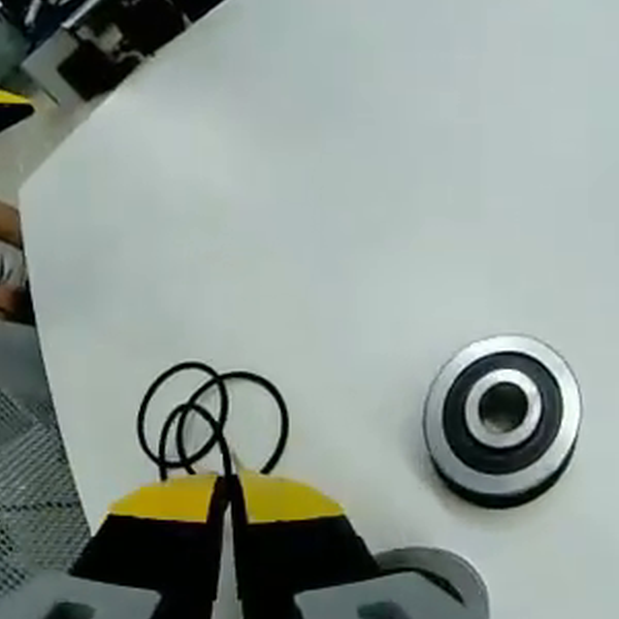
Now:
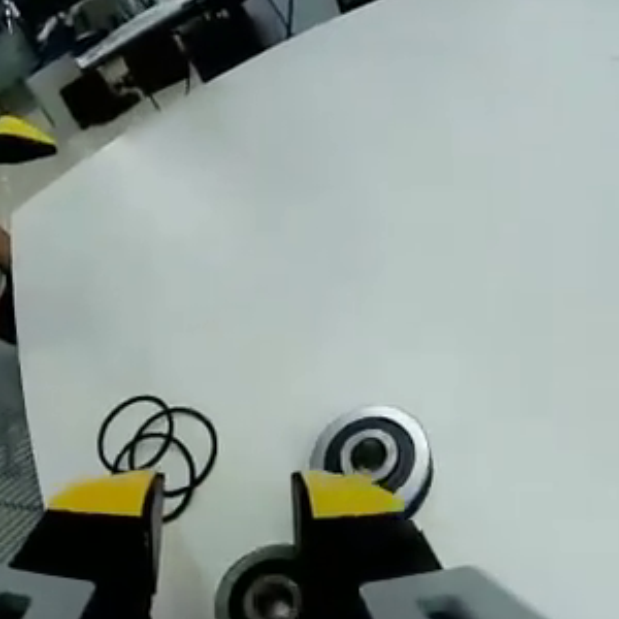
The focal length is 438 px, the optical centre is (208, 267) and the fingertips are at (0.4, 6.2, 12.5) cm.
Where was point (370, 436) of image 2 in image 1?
[502, 379]
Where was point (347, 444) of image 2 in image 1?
[473, 393]
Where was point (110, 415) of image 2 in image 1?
[150, 390]
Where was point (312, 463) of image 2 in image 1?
[427, 429]
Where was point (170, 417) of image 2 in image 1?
[222, 386]
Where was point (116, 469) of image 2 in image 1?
[163, 460]
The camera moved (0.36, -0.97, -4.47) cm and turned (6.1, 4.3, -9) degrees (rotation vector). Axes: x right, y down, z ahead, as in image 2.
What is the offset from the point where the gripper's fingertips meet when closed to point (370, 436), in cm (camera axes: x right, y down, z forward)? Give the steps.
Match in image 1: (502, 379)
Lens distortion: too large to triangulate
Depth: about 13.3 cm
Right of the camera: about 5.5 cm
Down from the camera: about 5.7 cm
Offset = (right, down, depth) - fingertips = (5.5, 5.7, 13.3) - (0.4, 6.2, 12.5) = (5.1, -0.5, 0.8) cm
If I closed now, would that point be between the fingertips? no
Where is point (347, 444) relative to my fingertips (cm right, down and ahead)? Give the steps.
Match in image 1: (473, 393)
Lens distortion: too large to triangulate
Depth: about 13.5 cm
Right of the camera: about 4.7 cm
Down from the camera: about 6.0 cm
Offset = (right, down, depth) - fingertips = (4.7, 6.0, 13.5) - (0.4, 6.2, 12.5) = (4.3, -0.2, 1.0) cm
If I closed now, would that point be between the fingertips? maybe
